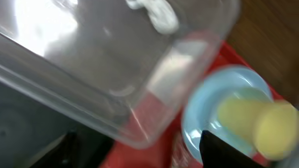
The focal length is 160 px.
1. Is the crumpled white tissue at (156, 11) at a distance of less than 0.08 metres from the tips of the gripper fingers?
Nope
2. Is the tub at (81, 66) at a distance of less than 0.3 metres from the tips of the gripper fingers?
Yep
